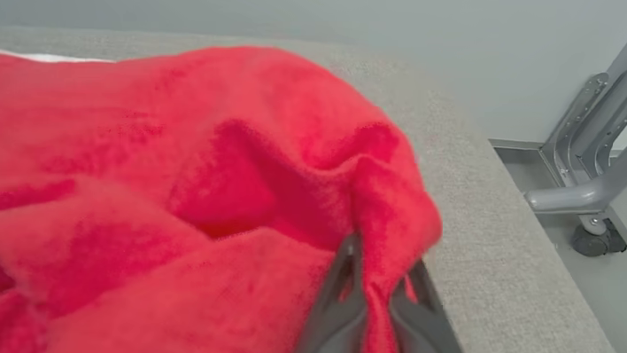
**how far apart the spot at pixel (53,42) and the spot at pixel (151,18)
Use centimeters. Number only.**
30.6

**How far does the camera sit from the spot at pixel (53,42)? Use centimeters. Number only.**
29.4

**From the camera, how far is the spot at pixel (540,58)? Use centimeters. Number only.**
64.9

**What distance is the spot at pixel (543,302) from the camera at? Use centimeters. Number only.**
20.8

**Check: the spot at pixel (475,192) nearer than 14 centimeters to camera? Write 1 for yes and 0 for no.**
0

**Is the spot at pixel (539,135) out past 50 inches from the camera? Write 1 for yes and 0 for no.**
0

